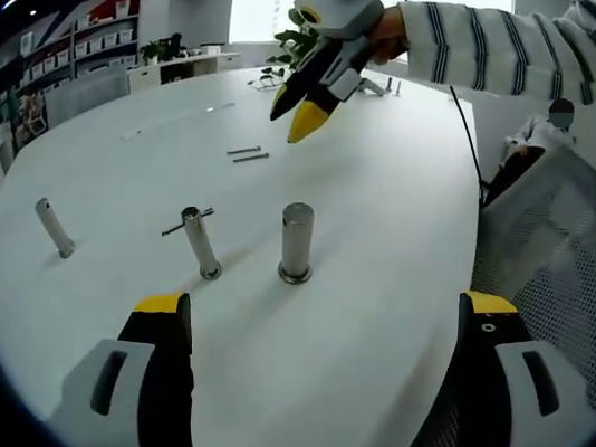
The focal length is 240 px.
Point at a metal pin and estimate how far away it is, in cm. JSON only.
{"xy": [298, 216], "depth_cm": 14.2}
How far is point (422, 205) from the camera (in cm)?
28.0
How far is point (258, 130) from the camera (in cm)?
40.9
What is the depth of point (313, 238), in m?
0.21
